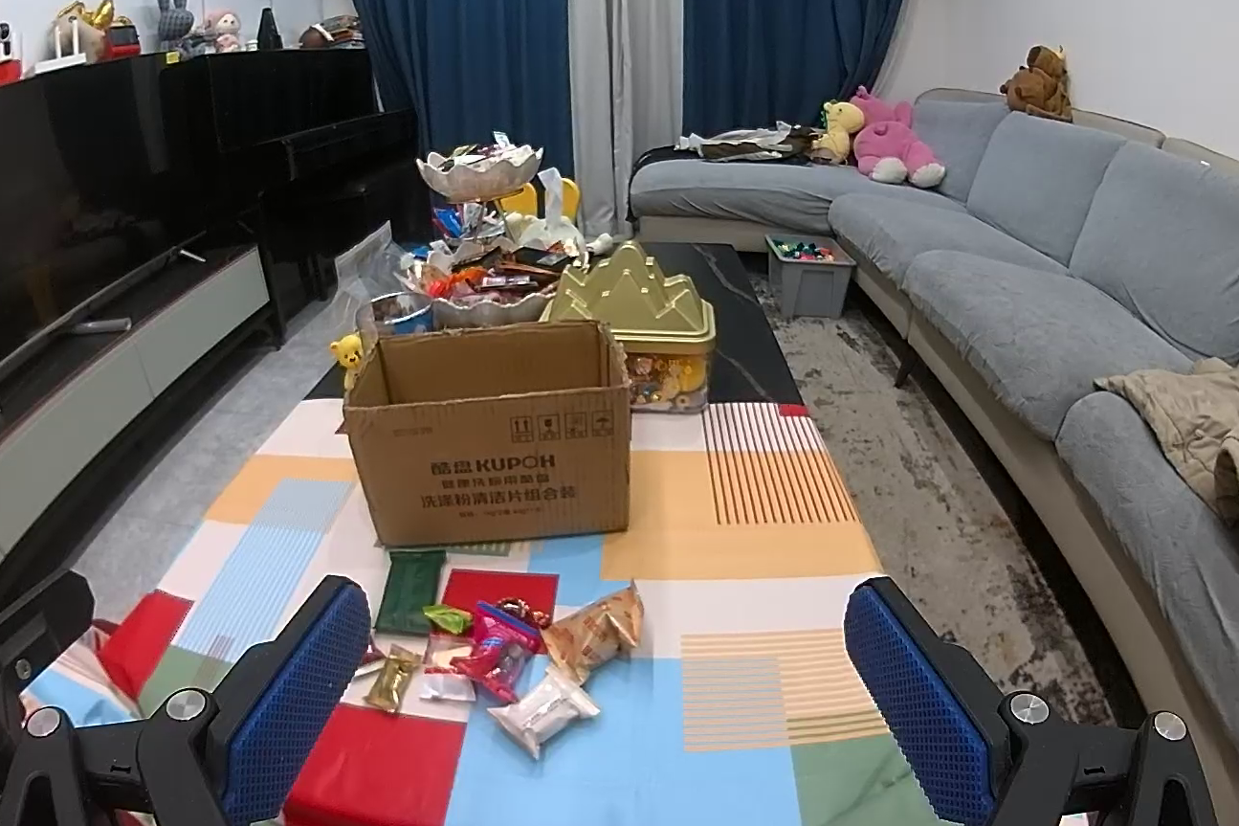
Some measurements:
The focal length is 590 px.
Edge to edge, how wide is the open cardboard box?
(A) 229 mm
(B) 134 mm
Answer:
(A)
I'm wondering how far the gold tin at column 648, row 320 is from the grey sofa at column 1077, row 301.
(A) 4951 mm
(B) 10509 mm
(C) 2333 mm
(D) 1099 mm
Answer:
(D)
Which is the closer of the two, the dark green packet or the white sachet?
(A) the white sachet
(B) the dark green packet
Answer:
(A)
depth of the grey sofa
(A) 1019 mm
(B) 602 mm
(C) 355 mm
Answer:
(A)
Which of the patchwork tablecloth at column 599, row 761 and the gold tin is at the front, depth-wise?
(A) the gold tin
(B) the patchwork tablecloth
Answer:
(B)
